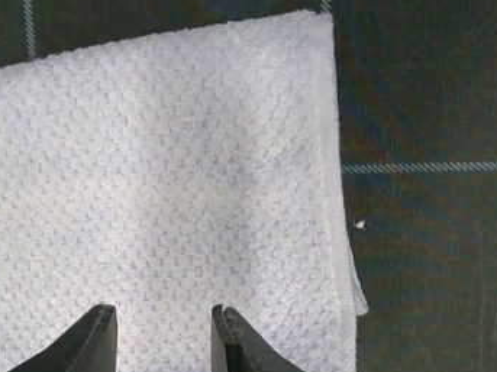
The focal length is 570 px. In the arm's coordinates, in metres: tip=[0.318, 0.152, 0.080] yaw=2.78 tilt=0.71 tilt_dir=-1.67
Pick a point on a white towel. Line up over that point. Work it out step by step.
White towel: pixel (151, 175)
Where the gripper would land: (195, 278)
Gap right in the image: about -0.016 m
Gap up in the image: about 0.036 m
Image right, in the arm's axes = (cos(yaw), sin(yaw)) = (cos(2.78), sin(2.78)) = (-0.935, 0.354)
Image up, in the arm's axes = (-sin(yaw), cos(yaw)) = (-0.354, -0.935)
Move = gap right * image right + gap up * image up = -0.016 * (-0.935, 0.354) + 0.036 * (-0.354, -0.935) = (0.002, -0.039) m
New position = tip + move = (0.318, 0.152) + (0.002, -0.039) = (0.320, 0.113) m
Length of the move = sqrt(0.002^2 + (-0.039)^2) = 0.039 m
Lined up already (within 0.02 m)? 0.039 >= 0.02, so no
